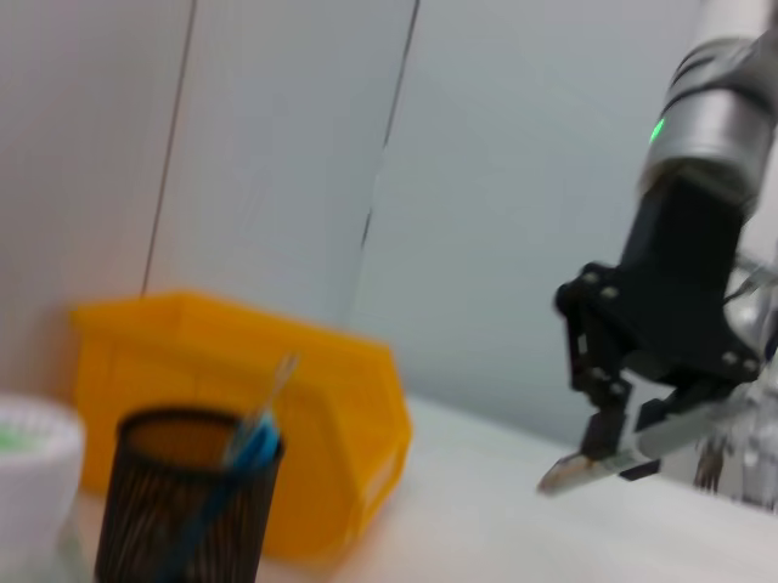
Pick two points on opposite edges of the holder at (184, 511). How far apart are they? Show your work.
Physical size ~ 7.5 cm
Opposite edges: (110, 488), (268, 516)
Size in pixels = sqrt((268 - 110)**2 + (516 - 488)**2) = 160 px
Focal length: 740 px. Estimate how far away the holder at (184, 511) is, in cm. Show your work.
Distance = focal length * physical size / size in pixels = 740 * 7.5 / 160 = 34.7 cm
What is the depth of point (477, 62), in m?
0.92
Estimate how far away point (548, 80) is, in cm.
90.1
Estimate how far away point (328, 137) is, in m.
0.80
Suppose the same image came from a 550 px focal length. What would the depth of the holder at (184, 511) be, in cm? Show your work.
Distance = focal length * physical size / size in pixels = 550 * 7.5 / 160 = 25.8 cm
